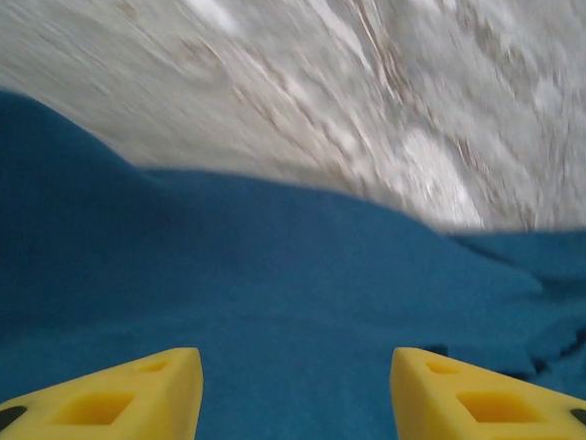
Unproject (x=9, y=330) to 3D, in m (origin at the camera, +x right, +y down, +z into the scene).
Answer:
(-0.093, 0.036, 0.128)

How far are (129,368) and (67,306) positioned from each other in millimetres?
76

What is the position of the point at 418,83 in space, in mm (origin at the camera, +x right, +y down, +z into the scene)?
(79, -86, 249)

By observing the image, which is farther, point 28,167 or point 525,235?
point 525,235

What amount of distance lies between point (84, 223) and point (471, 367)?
130 mm

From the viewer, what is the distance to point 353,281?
215 millimetres

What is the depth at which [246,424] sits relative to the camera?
0.567ft

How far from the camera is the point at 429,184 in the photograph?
0.825 ft

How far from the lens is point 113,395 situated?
7.1cm

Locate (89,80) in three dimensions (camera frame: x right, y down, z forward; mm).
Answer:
(-75, -51, 144)

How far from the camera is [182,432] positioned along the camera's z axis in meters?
0.080

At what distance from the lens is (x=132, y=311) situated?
0.151 m

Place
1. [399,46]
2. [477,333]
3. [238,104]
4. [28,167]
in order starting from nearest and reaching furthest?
[28,167] → [238,104] → [399,46] → [477,333]

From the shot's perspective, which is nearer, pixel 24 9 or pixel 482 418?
pixel 482 418

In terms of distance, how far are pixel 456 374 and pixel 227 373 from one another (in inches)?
4.72

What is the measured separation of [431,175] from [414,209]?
0.094ft

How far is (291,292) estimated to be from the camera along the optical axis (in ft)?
0.633

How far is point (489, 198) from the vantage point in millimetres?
290

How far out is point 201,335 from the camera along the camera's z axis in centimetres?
16.7

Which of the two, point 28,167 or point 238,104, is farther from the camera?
point 238,104

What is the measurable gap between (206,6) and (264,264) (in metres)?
0.117

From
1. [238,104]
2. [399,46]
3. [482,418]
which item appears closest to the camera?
[482,418]

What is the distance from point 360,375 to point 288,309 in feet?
0.194
